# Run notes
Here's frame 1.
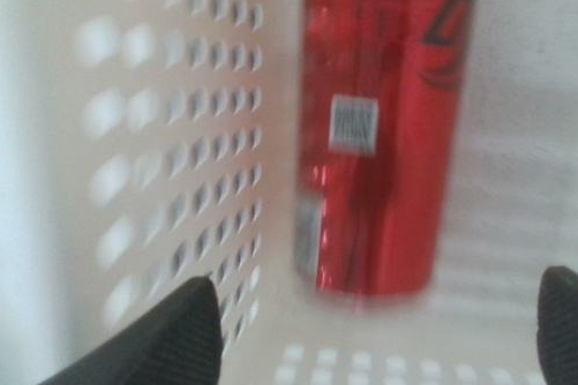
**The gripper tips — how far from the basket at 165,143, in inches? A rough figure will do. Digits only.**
3

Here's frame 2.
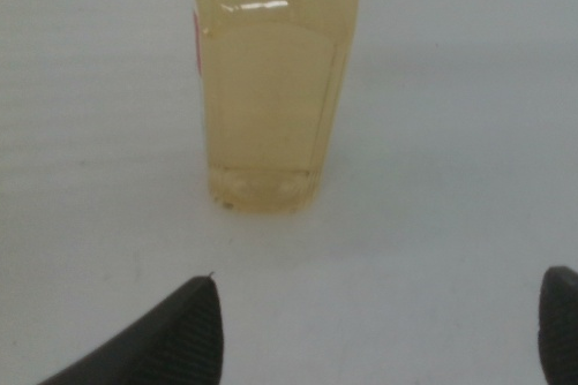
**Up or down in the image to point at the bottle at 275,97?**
up

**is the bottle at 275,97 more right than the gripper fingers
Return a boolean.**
false

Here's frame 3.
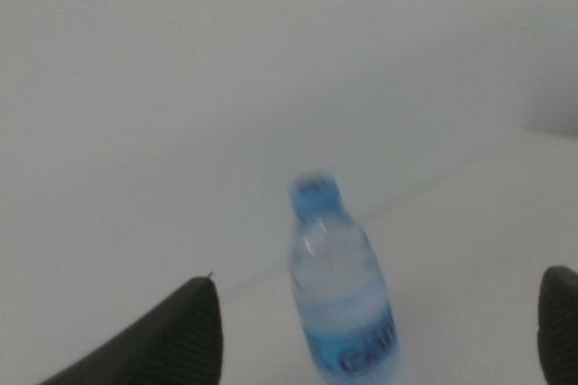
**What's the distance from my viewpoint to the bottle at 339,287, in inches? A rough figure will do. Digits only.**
13

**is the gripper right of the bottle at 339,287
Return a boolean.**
true

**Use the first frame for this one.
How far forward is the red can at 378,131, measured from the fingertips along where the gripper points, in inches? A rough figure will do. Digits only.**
3

